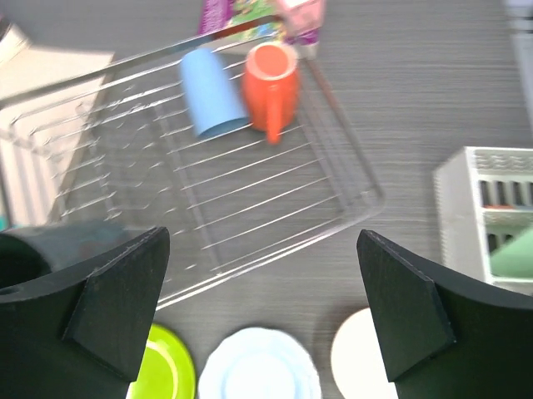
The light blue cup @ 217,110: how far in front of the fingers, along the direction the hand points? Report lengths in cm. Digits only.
27.1
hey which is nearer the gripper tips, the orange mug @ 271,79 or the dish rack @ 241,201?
orange mug
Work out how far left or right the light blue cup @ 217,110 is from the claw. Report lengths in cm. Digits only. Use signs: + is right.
-6.2
